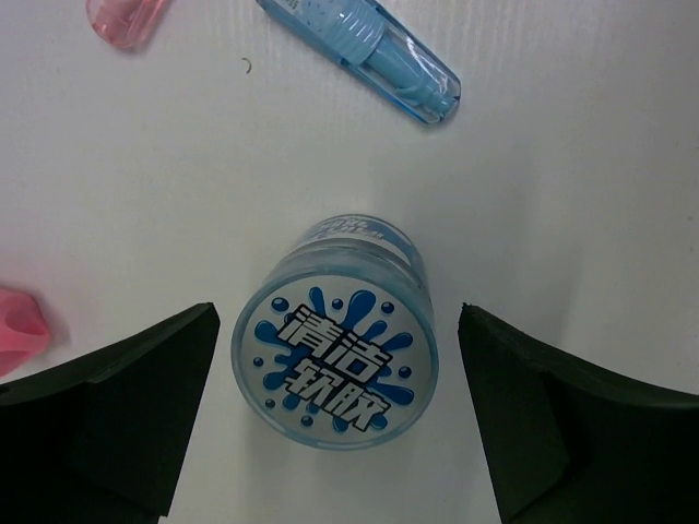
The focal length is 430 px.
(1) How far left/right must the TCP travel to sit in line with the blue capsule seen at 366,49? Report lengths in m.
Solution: 0.012 meters to the right.
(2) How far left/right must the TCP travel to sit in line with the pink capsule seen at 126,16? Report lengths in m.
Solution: 0.080 meters to the left.
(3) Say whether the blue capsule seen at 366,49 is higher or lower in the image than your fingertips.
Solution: Higher.
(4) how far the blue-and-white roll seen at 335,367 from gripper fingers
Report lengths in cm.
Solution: 2.4 centimeters.
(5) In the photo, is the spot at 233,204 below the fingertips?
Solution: No.
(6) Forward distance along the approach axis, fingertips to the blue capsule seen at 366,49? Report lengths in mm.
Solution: 75 millimeters.
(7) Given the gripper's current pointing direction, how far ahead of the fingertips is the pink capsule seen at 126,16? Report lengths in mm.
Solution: 96 millimeters.
